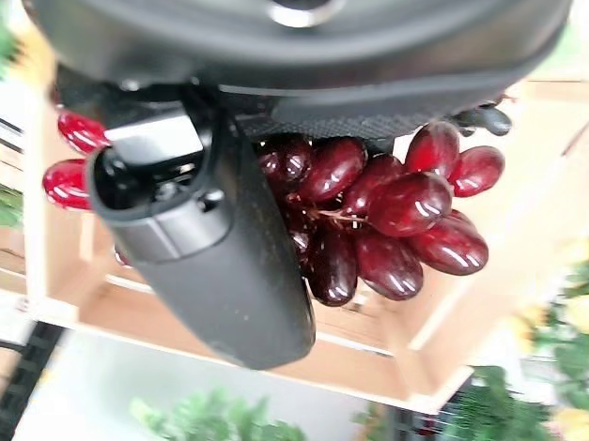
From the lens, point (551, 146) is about 24 centimeters away.
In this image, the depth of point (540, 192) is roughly 25 centimeters.
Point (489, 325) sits 27 centimeters from the camera.
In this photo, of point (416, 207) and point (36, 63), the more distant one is point (36, 63).
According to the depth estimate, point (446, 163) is 10 centimeters from the camera.
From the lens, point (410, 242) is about 9 centimeters away.
